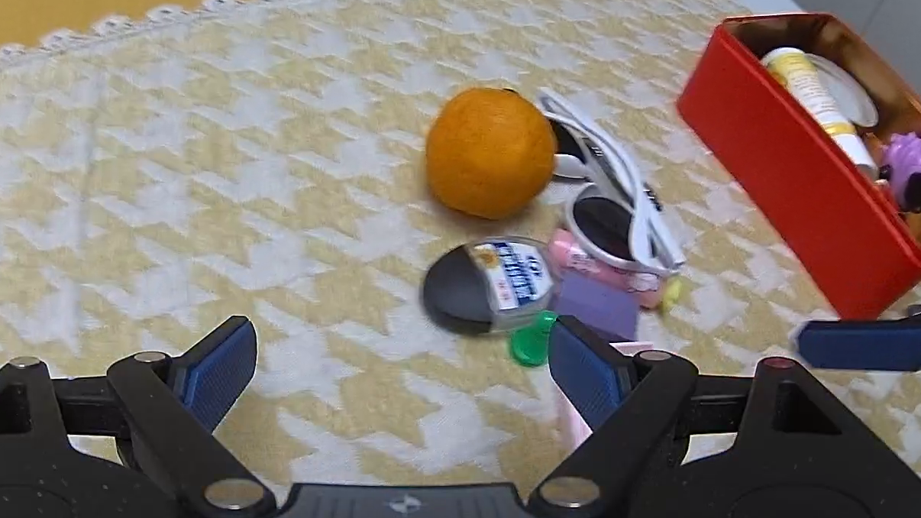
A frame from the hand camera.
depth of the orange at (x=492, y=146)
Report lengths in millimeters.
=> 210 millimeters.
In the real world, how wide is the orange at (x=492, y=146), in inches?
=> 2.0 inches.
